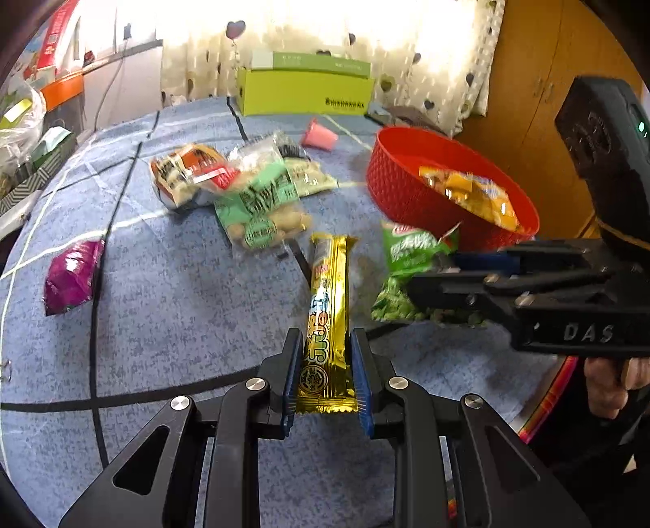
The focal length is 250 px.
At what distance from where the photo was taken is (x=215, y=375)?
0.392ft

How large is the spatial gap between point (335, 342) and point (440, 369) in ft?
0.252

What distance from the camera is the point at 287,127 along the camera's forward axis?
35.1 cm

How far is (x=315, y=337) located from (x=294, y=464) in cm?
6.8

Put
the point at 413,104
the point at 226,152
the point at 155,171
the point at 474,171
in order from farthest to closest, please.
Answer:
1. the point at 413,104
2. the point at 474,171
3. the point at 226,152
4. the point at 155,171

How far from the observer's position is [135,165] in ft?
0.779

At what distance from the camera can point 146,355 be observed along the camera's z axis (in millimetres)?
116

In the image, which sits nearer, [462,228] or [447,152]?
[462,228]

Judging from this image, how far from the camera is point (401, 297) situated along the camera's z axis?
0.453 feet

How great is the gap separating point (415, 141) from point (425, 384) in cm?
31.5

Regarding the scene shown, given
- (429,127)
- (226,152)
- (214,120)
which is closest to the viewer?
(226,152)

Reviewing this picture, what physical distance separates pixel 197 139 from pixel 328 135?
0.629 feet

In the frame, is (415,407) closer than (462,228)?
Yes

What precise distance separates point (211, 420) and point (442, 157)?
403 millimetres

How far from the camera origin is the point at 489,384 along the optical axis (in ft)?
0.435

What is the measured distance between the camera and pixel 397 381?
8.1 cm

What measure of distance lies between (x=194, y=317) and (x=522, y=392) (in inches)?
9.46

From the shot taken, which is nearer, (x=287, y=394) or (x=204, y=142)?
(x=287, y=394)

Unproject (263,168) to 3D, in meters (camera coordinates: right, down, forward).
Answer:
(-0.041, -0.073, 0.160)

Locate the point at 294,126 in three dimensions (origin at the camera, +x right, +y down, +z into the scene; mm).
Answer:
(-47, -241, 358)

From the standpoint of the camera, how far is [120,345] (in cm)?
11.4

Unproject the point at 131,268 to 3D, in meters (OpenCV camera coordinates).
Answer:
(-0.146, -0.003, 0.149)

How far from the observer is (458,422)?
0.060m
